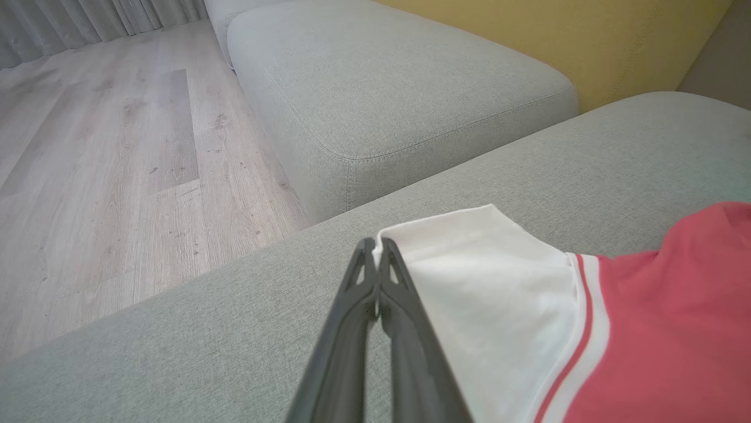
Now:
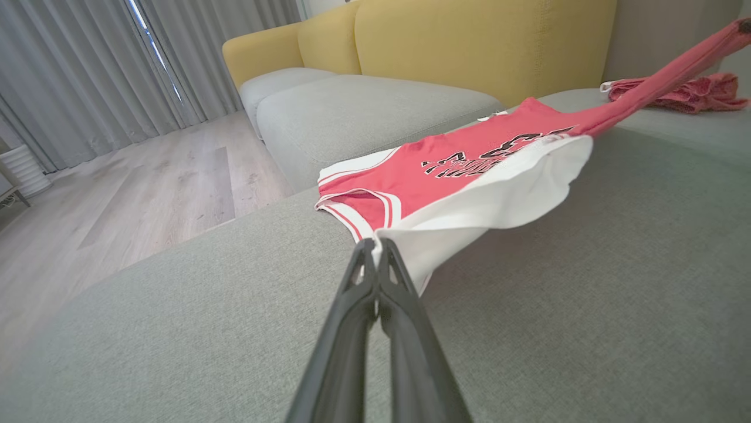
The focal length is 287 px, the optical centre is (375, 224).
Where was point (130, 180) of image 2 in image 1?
[63, 102]
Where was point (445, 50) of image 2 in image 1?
out of view
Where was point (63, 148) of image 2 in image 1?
out of view
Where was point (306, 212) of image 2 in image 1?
hidden
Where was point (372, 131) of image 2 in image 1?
[412, 112]
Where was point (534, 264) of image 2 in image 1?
out of view
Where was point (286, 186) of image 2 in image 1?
[265, 140]
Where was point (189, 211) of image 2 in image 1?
[138, 160]
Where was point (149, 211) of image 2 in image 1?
[86, 153]
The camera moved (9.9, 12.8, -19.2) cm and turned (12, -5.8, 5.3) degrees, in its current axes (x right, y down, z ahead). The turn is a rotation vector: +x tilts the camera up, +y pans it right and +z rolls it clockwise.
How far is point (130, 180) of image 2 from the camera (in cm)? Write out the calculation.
Match in image 1: (63, 102)
Lens distortion: too large to triangulate
Depth by eye ≈ 192.0 cm
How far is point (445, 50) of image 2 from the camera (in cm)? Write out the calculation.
Match in image 1: out of view, so can't triangulate
Depth by eye ≈ 93.2 cm
